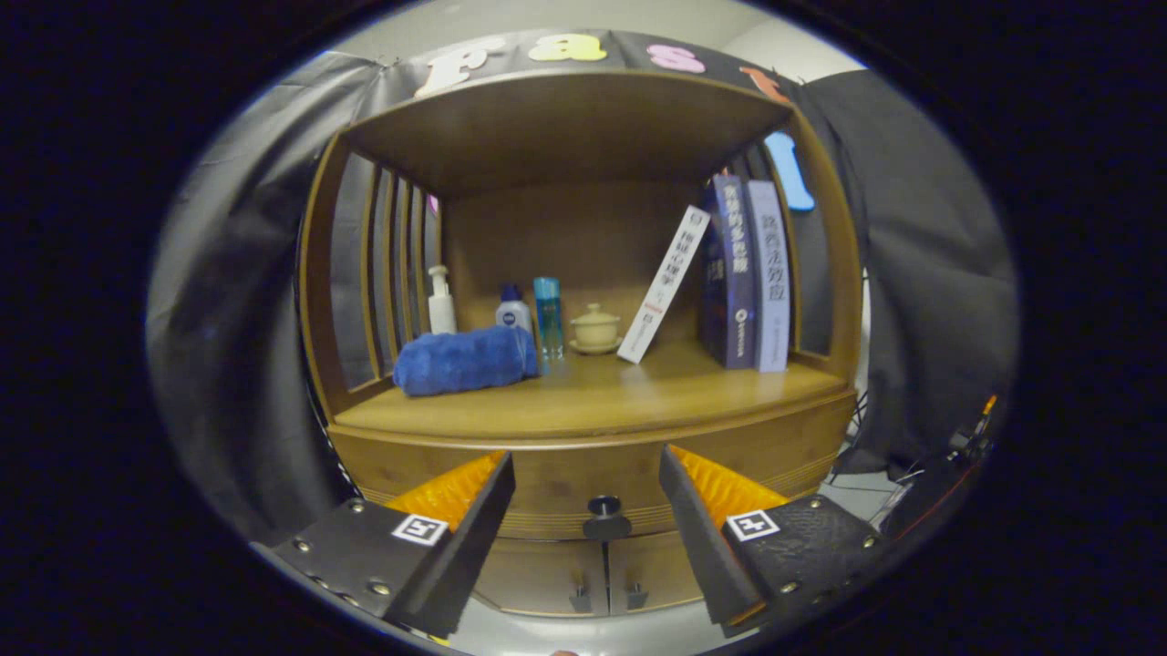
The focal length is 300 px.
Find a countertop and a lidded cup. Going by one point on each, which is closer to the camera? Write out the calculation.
Countertop: pixel (603, 402), depth ~ 26.7 cm
Lidded cup: pixel (595, 328), depth ~ 45.6 cm
Compare the depths: 26.7 < 45.6
Closer to the camera: countertop
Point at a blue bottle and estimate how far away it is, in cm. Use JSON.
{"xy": [548, 315], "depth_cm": 47.5}
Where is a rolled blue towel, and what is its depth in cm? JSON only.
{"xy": [467, 360], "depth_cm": 30.9}
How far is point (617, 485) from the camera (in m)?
0.208
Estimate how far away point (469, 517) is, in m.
0.079
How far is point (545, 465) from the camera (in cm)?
20.3
